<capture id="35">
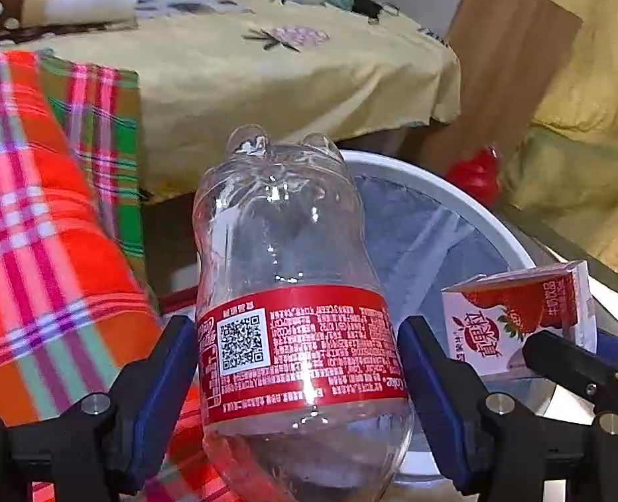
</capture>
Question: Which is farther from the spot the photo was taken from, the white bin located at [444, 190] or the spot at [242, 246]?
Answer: The white bin located at [444, 190]

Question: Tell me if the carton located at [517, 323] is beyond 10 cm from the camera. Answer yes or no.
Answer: Yes

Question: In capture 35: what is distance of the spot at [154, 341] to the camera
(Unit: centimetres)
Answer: 17.9 cm

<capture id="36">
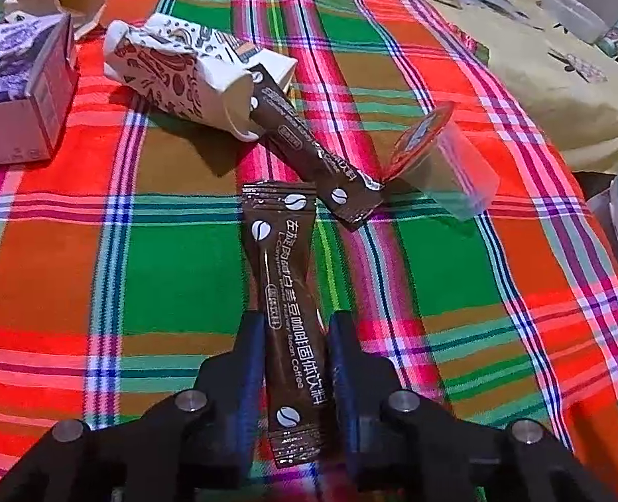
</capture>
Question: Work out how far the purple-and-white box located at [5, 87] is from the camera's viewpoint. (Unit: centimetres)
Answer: 11.4 cm

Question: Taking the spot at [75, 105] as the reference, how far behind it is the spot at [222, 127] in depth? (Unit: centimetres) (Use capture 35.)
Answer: 20.0 cm

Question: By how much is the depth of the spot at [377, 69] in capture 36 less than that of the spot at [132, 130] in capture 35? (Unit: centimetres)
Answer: 18.7 cm

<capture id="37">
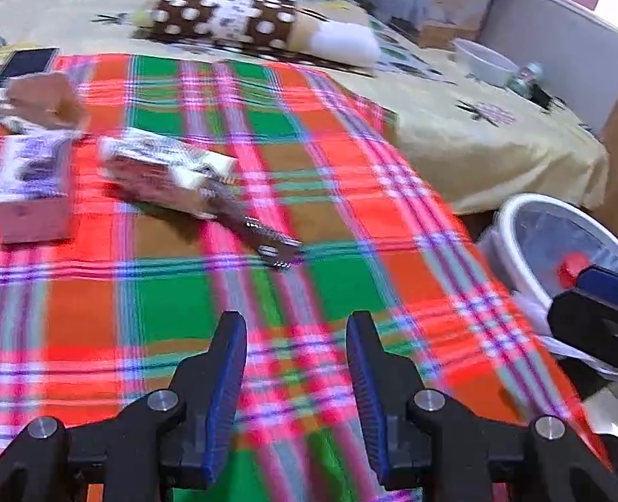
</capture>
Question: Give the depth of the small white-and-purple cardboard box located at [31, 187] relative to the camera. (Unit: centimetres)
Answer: 19.1 cm

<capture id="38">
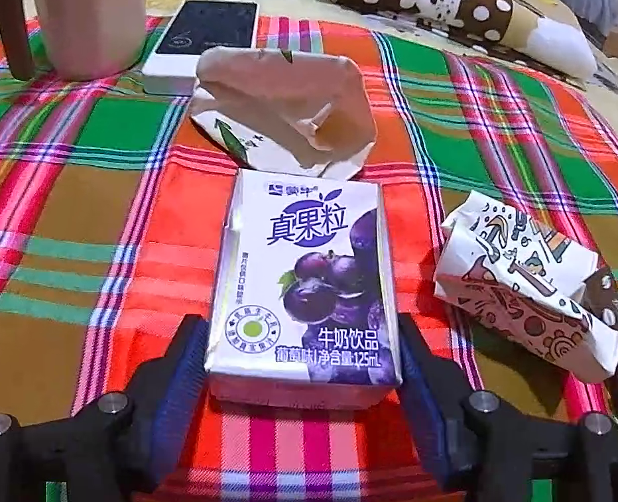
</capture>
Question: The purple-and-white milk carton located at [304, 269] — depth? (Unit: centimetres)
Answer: 11.4 cm

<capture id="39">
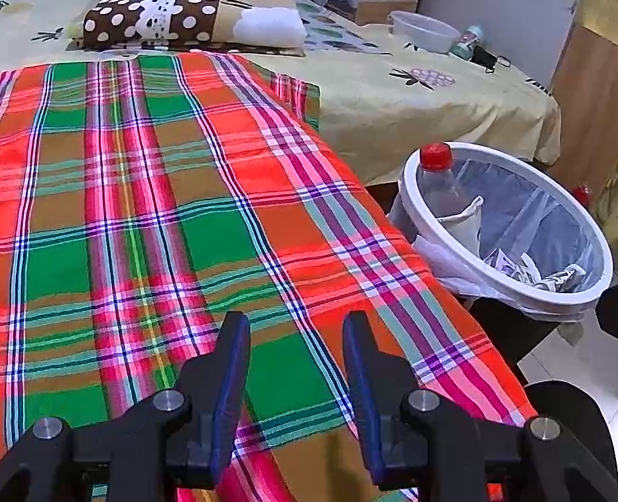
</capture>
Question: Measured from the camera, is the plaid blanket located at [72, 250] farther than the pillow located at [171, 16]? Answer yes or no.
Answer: No

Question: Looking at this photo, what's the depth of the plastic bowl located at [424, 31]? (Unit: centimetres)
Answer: 106.2 cm

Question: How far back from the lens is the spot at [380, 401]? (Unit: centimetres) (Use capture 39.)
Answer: 8.2 cm

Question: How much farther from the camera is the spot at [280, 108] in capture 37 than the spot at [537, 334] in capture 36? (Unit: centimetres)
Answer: 24.6 cm

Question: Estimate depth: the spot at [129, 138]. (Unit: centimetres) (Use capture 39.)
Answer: 32.7 cm

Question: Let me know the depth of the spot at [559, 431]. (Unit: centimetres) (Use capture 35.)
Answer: 6.9 cm

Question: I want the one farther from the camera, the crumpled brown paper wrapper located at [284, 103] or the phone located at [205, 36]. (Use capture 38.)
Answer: The phone

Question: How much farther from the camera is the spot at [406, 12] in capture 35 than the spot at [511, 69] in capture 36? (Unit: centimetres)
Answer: 42.3 cm

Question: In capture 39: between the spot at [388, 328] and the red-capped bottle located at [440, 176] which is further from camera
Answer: The red-capped bottle located at [440, 176]

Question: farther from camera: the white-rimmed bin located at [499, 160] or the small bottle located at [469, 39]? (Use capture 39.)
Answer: The small bottle

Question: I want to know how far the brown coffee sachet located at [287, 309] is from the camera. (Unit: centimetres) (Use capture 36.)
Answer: 12.1 cm

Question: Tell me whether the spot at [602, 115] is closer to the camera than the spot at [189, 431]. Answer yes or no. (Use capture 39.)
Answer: No

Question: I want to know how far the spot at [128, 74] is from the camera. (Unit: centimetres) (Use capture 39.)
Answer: 39.2 cm

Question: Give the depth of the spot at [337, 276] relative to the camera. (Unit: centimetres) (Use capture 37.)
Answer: 26.0 cm

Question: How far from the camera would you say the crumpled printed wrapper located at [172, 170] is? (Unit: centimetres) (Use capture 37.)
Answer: 22.7 cm

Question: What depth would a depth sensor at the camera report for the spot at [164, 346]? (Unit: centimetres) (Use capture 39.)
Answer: 19.7 cm

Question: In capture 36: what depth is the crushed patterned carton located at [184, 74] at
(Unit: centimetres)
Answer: 14.8 cm

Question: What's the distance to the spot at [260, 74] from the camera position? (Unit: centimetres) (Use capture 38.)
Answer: 17.1 cm

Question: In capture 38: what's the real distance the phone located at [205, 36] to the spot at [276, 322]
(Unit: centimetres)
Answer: 23.3 cm

